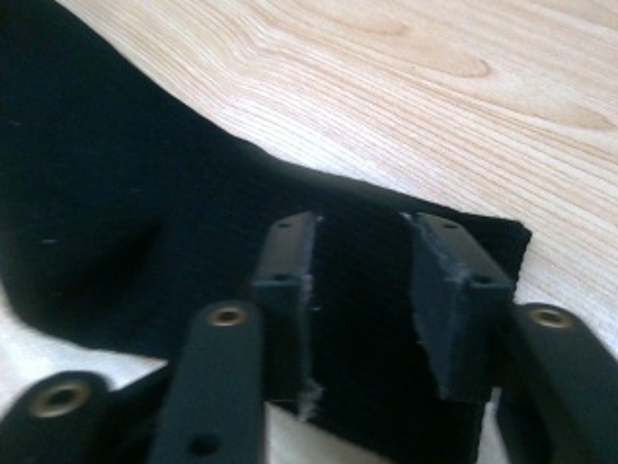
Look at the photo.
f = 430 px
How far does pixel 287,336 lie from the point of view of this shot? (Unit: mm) approximately 74 millimeters
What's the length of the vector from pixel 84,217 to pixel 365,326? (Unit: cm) approximately 10.4 centimeters
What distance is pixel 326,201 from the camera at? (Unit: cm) approximately 14.0 centimeters
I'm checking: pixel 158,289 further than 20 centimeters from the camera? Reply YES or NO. NO
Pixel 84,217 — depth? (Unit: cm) approximately 14.7 centimeters
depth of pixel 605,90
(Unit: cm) approximately 16.5 centimeters
